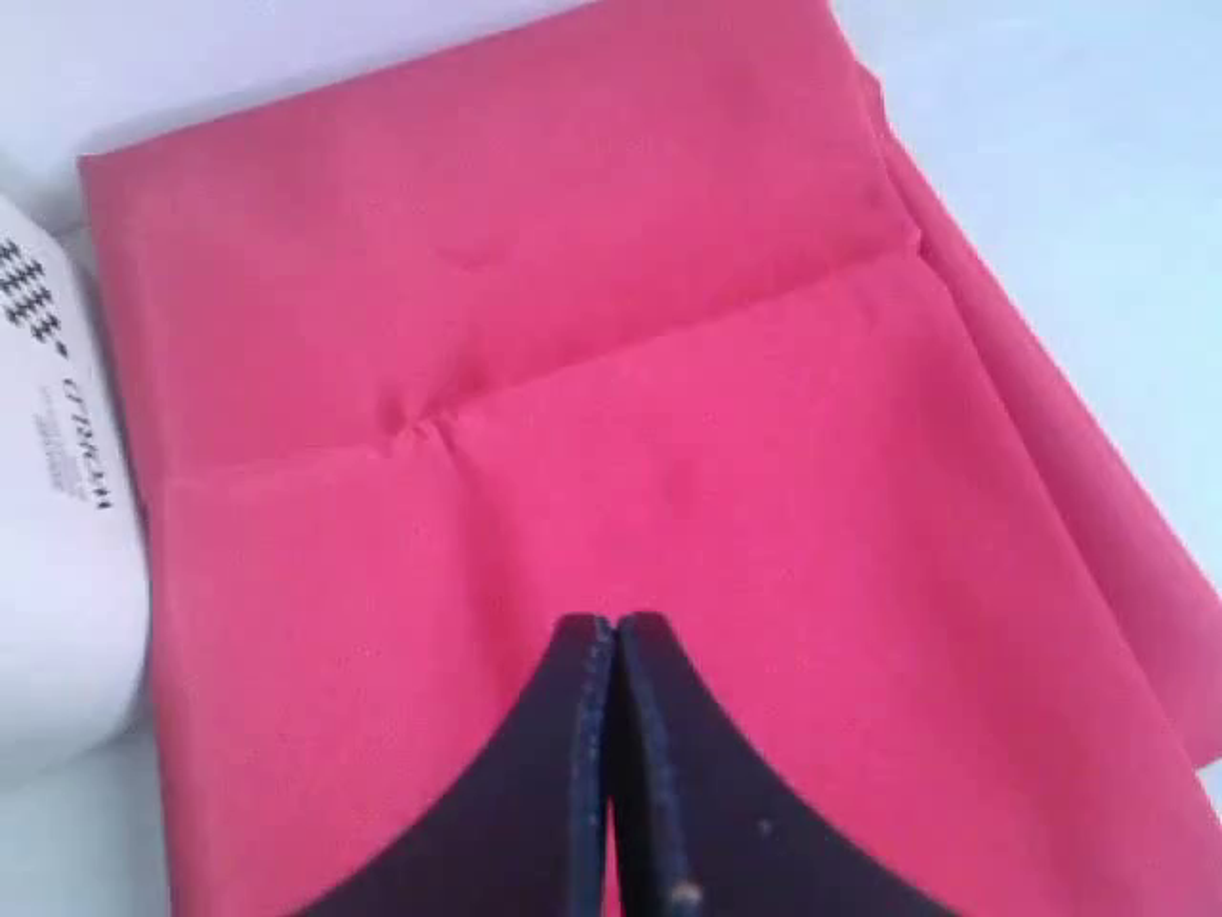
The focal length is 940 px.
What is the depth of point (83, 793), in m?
0.352
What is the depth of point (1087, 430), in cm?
32.6
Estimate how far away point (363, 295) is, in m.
0.376
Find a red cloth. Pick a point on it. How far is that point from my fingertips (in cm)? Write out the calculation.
Where the fingertips would meet: at (618, 685), depth ≈ 12.0 cm
Red cloth: at (575, 440), depth ≈ 35.7 cm
Ahead = object depth − fingertip depth = 35.7 − 12.0 = 23.7 cm
Right of the fingertips ≈ -1.3 cm
Down from the fingertips ≈ -2.6 cm
Total distance = √(ahead² + right² + down²) = √(23.7² + (-1.3)² + (-2.6)²) = 23.9 cm
